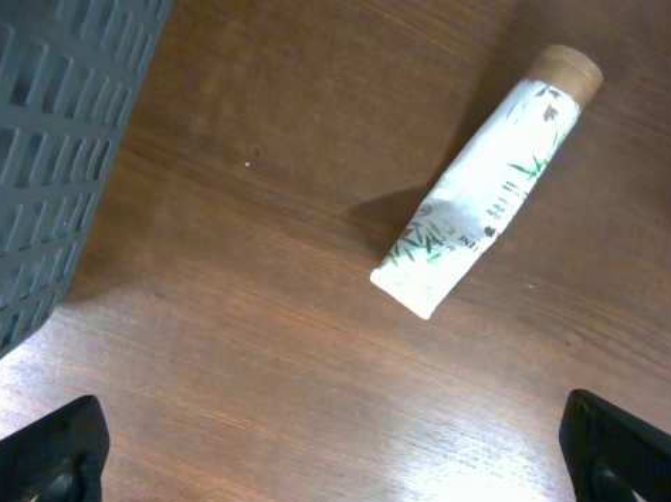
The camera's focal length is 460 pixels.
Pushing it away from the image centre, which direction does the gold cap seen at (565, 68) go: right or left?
right
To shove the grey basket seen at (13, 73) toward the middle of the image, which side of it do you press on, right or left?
left
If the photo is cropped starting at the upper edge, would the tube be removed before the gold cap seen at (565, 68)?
no
